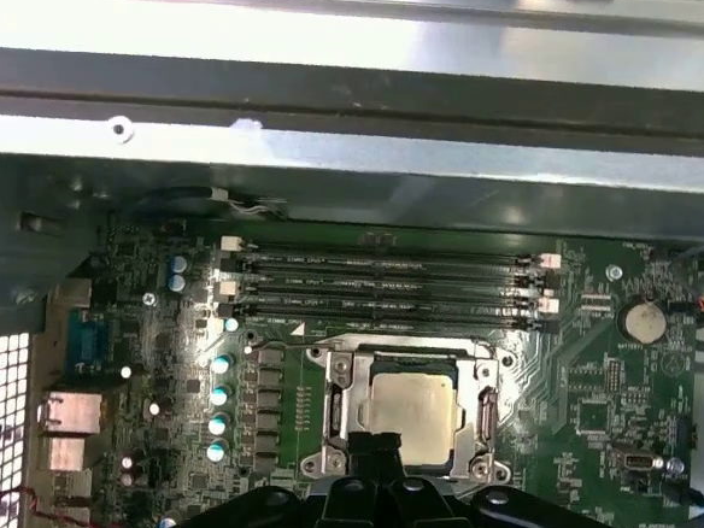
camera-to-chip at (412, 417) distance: 22.5 centimetres
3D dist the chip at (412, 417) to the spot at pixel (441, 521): 13.4 centimetres
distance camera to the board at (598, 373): 23.8 centimetres
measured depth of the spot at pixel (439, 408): 22.6 centimetres
